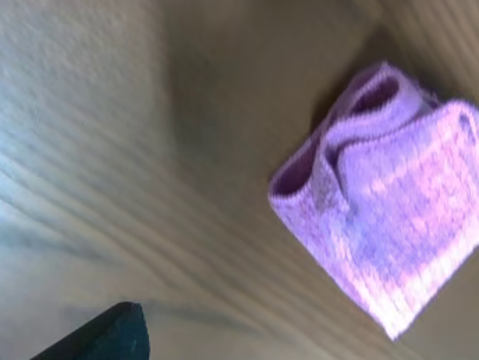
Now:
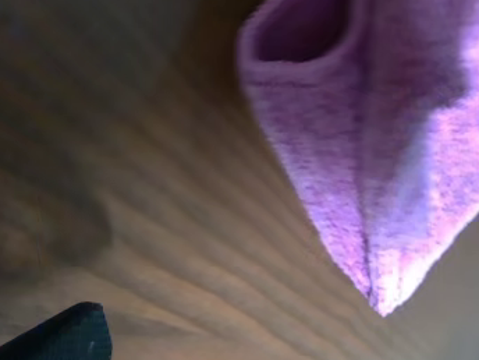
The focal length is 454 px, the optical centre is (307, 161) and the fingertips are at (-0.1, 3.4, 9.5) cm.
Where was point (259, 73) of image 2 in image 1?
[274, 202]
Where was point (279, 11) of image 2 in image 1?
[289, 170]
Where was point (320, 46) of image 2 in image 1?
[294, 190]
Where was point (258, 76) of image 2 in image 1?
[274, 203]
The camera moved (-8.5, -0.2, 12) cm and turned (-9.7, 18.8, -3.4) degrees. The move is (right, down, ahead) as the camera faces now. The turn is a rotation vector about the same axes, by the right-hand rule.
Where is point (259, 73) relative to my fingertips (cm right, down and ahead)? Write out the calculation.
Match in image 1: (274, 202)
Lens distortion: small
With the camera's turn undone = (274, 202) rotated by (9.7, -18.8, 3.4) degrees = (114, 118)
Shift in x = 114 - 259 = -145 px
Pixels from centre = 114 - 307 = -193 px
Depth = (focal length * move right - pixels from centre * move ahead) / shift = (454 * (-8.5) - (-193) * 12) / (-145) = (-3859 - (-2316)) / (-145) = -1543 / (-145) = 10.6 cm
Right of the camera = (x - centre x) * depth / focal length = (259 - 307) * 10.6 / 454 = -1.1 cm
Down from the camera = (y - centre y) * depth / focal length = (73 - 161) * 10.6 / 454 = -2.1 cm
Offset = (right, down, depth) - fingertips = (-1.1, -2.1, 10.6) - (-0.1, 3.4, 9.5) = (-1.0, -5.5, 1.1) cm
Between the fingers? no
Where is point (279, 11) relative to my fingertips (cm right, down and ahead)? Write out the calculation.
Match in image 1: (289, 170)
Lens distortion: small
With the camera's turn undone = (289, 170) rotated by (9.7, -18.8, 3.4) degrees = (132, 84)
Shift in x = 132 - 279 = -147 px
Pixels from centre = 132 - 307 = -175 px
Depth = (focal length * move right - pixels from centre * move ahead) / shift = (454 * (-8.5) - (-175) * 12) / (-147) = (-3859 - (-2100)) / (-147) = -1759 / (-147) = 12.0 cm
Right of the camera = (x - centre x) * depth / focal length = (279 - 307) * 12.0 / 454 = -0.7 cm
Down from the camera = (y - centre y) * depth / focal length = (11 - 161) * 12.0 / 454 = -4.0 cm
Offset = (right, down, depth) - fingertips = (-0.7, -4.0, 12.0) - (-0.1, 3.4, 9.5) = (-0.6, -7.4, 2.5) cm
Between the fingers? no
